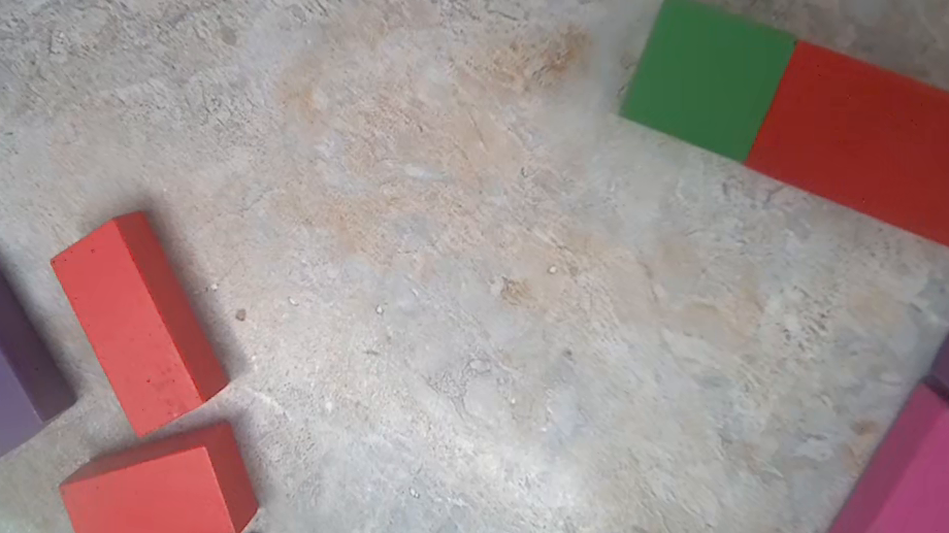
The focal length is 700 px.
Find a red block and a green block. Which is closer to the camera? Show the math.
Red block: at (131, 305), depth ≈ 21.8 cm
Green block: at (715, 61), depth ≈ 16.6 cm
Comparison: 16.6 < 21.8
Closer to the camera: green block
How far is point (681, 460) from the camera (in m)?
0.19
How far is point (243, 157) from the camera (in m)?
0.22
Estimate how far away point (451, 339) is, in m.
0.21
